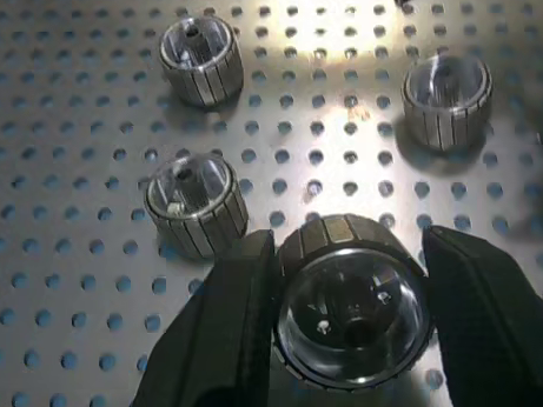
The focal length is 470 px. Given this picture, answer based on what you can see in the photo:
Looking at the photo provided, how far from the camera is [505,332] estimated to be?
0.064 metres

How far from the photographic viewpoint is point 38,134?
0.228 m

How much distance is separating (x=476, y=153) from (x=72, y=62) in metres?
0.204

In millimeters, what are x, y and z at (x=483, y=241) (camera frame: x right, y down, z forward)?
(40, 7, 86)

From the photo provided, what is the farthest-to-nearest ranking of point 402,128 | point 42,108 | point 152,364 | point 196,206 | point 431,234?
point 42,108, point 402,128, point 196,206, point 431,234, point 152,364

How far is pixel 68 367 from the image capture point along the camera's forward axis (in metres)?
0.179

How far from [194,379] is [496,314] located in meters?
0.044

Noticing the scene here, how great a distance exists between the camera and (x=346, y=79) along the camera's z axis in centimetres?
21.9

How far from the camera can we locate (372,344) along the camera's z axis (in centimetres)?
9.8

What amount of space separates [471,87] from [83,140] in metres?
0.174

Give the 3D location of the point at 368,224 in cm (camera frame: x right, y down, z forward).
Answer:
(2.3, 0.5, 10.9)

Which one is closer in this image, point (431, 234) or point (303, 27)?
point (431, 234)

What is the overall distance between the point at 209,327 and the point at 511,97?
0.613 ft

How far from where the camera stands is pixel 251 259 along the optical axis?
88 millimetres

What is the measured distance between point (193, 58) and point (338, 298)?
14.8cm

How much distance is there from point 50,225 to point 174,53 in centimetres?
9.3

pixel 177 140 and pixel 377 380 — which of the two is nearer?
pixel 377 380

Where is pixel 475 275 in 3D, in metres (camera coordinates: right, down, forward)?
(0.034, 0.012, 0.075)

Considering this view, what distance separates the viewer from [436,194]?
0.610 feet

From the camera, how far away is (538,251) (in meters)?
0.170

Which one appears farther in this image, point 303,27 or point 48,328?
point 303,27

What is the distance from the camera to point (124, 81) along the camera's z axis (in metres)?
0.236

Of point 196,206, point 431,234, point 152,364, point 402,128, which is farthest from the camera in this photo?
point 402,128
